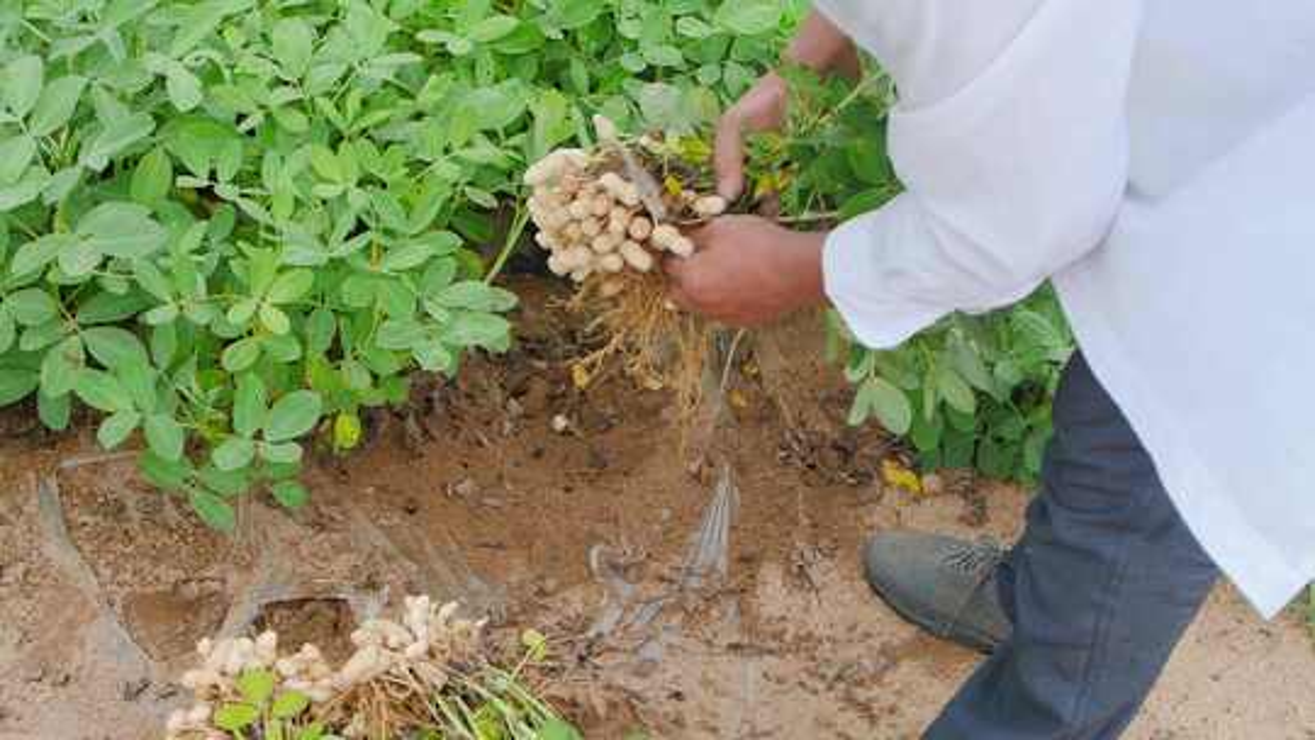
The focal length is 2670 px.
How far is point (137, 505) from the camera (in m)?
2.582
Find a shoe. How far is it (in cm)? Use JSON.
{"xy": [941, 585], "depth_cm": 261.6}
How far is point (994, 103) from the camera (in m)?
1.749
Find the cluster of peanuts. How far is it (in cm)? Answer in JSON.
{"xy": [602, 220], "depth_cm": 223.6}
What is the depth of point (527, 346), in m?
2.796
